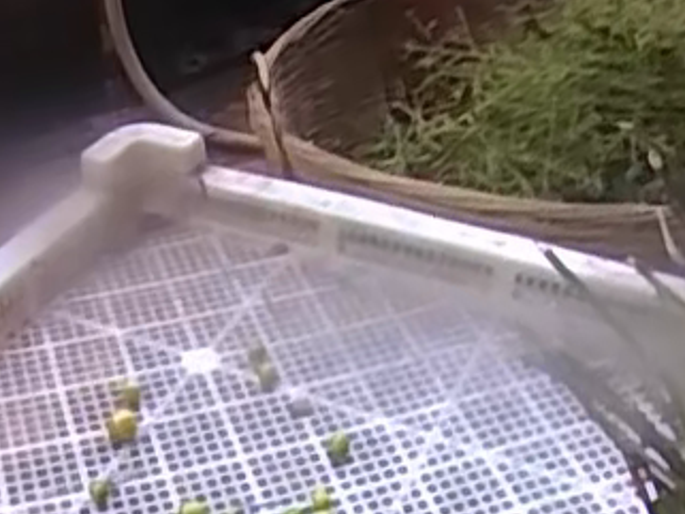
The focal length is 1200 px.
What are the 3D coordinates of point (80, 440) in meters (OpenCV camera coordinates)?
(-0.146, 0.102, 0.671)

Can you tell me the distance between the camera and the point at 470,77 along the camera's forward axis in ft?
3.862

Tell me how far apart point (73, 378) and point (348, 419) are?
0.168 metres

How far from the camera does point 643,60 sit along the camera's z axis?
1014mm

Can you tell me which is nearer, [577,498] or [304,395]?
[577,498]

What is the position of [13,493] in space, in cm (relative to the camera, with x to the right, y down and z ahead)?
(-17.4, 12.5, 63.7)

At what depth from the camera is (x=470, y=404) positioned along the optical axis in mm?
695

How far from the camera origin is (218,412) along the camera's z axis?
694mm

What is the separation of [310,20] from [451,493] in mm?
691

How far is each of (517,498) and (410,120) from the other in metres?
0.631

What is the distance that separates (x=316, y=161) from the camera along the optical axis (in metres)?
0.956

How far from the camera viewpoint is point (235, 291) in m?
0.791

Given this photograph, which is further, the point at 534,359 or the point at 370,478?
the point at 534,359

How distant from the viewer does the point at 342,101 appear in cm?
130.5

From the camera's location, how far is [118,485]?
2.104 ft

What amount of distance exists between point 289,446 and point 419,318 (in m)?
0.135

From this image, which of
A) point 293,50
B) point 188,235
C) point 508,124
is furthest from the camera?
point 293,50

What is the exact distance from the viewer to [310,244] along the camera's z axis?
0.811 m

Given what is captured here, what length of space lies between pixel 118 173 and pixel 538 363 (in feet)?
1.063

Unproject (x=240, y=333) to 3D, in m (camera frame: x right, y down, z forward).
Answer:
(-0.064, 0.048, 0.753)

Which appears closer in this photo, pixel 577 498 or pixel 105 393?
pixel 577 498

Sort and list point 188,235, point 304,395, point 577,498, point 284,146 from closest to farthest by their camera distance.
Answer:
point 577,498
point 304,395
point 188,235
point 284,146

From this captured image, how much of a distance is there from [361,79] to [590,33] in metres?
0.333
